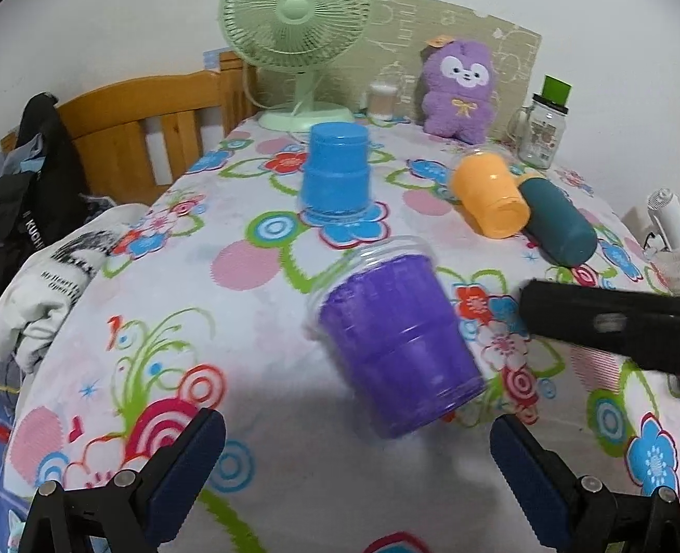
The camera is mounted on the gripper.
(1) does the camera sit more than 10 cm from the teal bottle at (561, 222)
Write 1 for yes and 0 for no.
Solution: 1
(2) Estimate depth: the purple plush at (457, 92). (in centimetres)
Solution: 47.8 cm.
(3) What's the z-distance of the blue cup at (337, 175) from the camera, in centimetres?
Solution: 26.5 cm.
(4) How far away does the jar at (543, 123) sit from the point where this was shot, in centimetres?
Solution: 44.6 cm.
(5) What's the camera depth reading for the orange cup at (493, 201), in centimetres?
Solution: 26.6 cm.
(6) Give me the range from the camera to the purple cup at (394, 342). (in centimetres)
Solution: 13.3 cm.
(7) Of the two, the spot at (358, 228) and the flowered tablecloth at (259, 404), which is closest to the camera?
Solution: The flowered tablecloth at (259, 404).
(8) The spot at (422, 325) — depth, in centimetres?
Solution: 13.4 cm.
